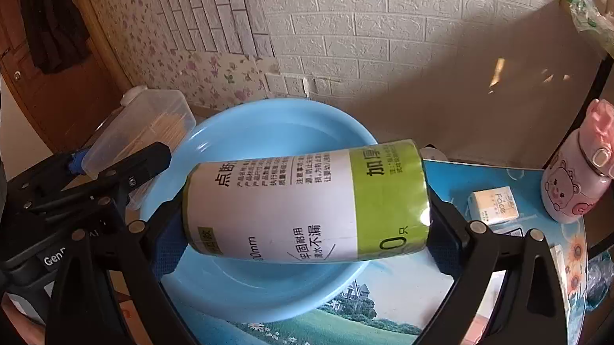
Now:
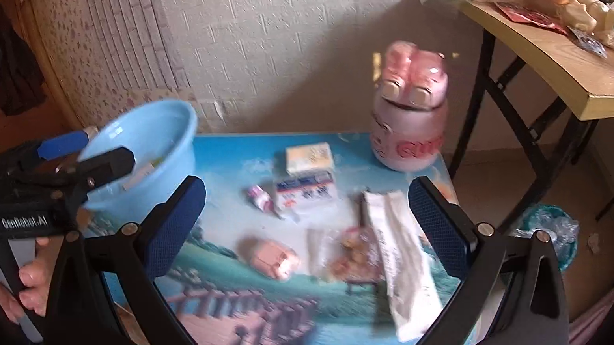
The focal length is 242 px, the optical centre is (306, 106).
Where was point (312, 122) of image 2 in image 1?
[414, 117]
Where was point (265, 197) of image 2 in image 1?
hidden
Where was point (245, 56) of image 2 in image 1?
[355, 33]
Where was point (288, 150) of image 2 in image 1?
[476, 194]
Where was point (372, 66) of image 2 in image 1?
[493, 72]
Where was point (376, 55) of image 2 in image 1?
[500, 60]
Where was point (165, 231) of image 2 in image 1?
on the gripper
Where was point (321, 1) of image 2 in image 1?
out of view
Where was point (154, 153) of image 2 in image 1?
hidden
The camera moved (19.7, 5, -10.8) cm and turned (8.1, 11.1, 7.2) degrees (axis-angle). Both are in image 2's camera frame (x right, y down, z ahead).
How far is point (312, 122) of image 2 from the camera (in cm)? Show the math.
Match in image 1: (414, 117)
Lens distortion: too large to triangulate
Estimated depth ≈ 91.2 cm
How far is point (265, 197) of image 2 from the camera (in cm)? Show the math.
Match in image 1: hidden, so can't triangulate
Estimated depth ≈ 28.8 cm
